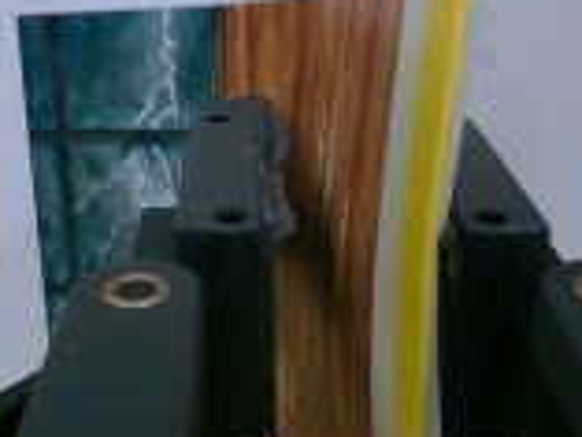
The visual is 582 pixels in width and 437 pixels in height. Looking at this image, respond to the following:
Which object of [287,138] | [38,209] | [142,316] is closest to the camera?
[142,316]

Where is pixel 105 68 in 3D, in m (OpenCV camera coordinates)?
(-0.032, -0.026, 0.139)

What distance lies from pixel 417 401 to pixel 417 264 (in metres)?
0.014

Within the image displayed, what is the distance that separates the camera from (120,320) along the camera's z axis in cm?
7.2

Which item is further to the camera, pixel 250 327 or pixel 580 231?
pixel 580 231

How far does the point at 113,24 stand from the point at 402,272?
0.075 meters

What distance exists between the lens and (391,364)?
8.7 cm

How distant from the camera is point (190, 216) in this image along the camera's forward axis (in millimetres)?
86

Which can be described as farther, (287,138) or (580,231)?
(580,231)

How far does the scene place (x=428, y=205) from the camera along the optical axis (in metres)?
0.086

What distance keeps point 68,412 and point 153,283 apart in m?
0.020

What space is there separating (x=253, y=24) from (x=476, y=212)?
2.14 inches

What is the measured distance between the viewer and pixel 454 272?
85 mm

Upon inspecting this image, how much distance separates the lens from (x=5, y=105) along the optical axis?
0.151 meters

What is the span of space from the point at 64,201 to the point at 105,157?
0.043 feet

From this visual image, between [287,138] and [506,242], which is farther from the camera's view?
[287,138]

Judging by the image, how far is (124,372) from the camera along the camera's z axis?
6.6 cm

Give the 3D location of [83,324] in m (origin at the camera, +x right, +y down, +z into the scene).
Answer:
(-0.019, 0.009, 0.072)

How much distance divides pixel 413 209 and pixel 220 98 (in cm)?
5.6

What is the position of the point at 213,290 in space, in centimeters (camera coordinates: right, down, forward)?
(-0.8, 0.7, 8.4)

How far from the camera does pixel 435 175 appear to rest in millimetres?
87

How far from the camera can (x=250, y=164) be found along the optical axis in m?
0.097

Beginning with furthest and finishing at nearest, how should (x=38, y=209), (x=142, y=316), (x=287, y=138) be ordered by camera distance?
(x=38, y=209), (x=287, y=138), (x=142, y=316)
